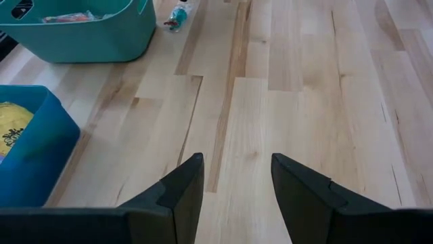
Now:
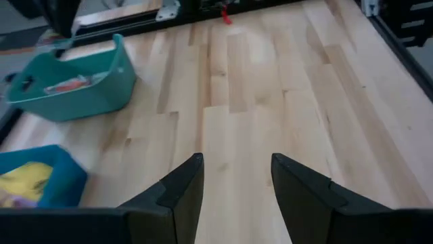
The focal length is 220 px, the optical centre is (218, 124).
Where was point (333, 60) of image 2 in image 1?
[409, 47]
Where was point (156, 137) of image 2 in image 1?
[171, 103]
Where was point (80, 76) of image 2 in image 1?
[88, 13]
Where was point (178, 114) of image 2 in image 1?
[202, 80]
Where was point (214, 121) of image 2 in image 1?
[246, 96]
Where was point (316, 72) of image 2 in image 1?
[385, 59]
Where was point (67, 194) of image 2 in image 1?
[49, 152]
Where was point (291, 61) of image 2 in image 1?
[353, 40]
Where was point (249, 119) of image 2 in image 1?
[292, 101]
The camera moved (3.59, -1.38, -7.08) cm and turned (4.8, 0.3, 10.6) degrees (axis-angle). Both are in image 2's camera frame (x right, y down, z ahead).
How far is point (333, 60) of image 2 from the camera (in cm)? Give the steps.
Match in image 1: (409, 47)
Lens distortion: small
Corrected for the turn = (409, 47) rotated by (-4.8, -0.3, -10.6) degrees = (386, 35)
Shift in x = 386 − 333 = 53 px
Pixels from centre = 386 − 218 = 168 px
Depth = (focal length × move right − pixels from centre × move ahead) / shift = (220 × 3.59 − 168 × (-7.08)) / 53 = (789.8 − (-1189.44)) / 53 = 1979.24 / 53 = 37.3 cm
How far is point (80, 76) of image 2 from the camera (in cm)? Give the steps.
Match in image 1: (88, 13)
Lens distortion: small
Corrected for the turn = (88, 13) rotated by (-4.8, -0.3, -10.6) degrees = (75, 60)
Shift in y = 60 − 76 = -16 px
Pixels from centre = 60 − 124 = -64 px
Depth = (focal length × move down − pixels from centre × move ahead) / shift = (220 × (-1.38) − (-64) × (-7.08)) / (-16) = (-303.6 − 453.12) / (-16) = -756.72 / (-16) = 47.3 cm
